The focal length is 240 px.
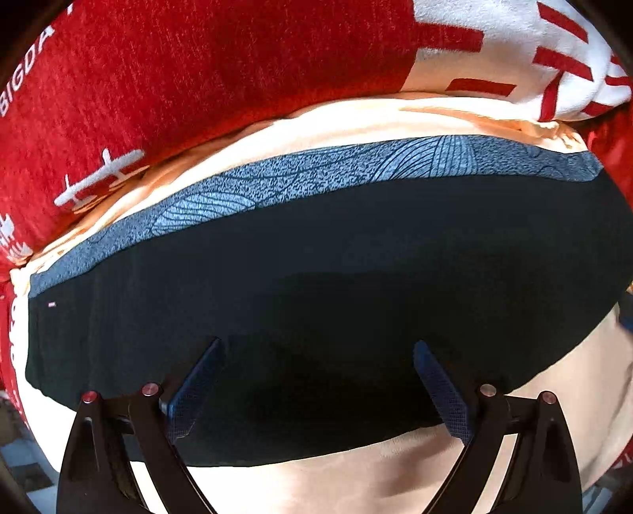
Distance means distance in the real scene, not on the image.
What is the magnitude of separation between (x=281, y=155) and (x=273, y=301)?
0.321 feet

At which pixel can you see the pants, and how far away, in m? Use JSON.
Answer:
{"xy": [317, 277], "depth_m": 0.130}

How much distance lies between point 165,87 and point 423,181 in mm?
176

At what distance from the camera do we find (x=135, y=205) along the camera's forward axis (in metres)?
0.169

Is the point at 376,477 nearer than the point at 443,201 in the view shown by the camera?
Yes

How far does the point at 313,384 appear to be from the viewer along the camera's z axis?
117 millimetres

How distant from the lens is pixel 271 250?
137 millimetres

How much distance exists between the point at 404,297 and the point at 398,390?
0.049 m

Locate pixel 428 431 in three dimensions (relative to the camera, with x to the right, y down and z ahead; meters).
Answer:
(0.060, 0.090, 0.104)

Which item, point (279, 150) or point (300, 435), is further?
point (279, 150)

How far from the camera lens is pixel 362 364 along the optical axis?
0.385 ft

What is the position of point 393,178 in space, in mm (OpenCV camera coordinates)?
(47, -58, 143)

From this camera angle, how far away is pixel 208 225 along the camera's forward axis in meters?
0.147

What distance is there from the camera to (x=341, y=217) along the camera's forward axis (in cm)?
13.9

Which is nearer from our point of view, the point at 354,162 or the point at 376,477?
the point at 376,477

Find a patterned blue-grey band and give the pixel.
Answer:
[317, 166]

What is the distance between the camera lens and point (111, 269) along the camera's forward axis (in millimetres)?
154

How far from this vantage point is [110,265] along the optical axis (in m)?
0.154

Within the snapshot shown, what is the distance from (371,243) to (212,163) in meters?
0.127
